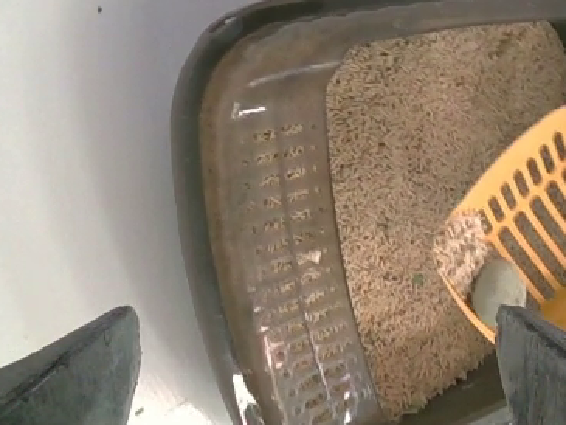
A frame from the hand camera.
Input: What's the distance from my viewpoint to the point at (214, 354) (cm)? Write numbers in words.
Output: twenty-seven centimetres
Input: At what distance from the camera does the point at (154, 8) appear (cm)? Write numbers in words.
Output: thirty-two centimetres
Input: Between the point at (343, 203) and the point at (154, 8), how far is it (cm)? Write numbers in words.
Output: fifteen centimetres
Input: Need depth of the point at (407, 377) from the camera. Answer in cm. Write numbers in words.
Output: thirty-eight centimetres
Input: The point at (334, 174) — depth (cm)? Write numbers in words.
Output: thirty-six centimetres
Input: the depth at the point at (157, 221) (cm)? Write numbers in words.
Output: thirty-two centimetres
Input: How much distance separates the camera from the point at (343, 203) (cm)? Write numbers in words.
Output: thirty-six centimetres
